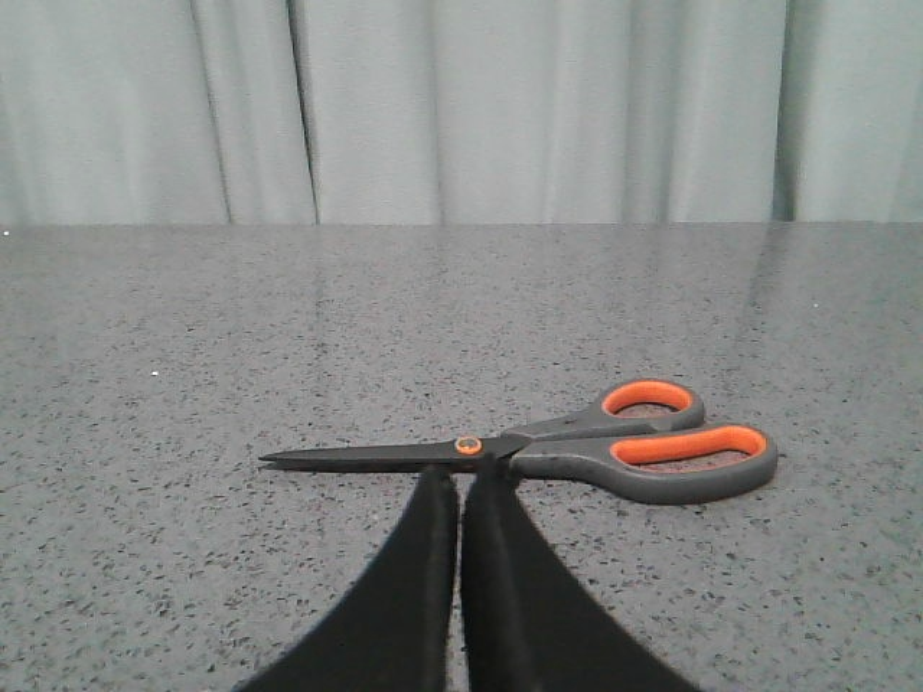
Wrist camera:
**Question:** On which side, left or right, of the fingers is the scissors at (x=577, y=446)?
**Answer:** Right.

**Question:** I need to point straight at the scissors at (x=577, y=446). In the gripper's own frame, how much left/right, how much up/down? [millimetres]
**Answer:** Right: 48 millimetres, then down: 74 millimetres.

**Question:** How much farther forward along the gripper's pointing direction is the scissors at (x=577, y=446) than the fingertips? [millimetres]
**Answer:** 146 millimetres.

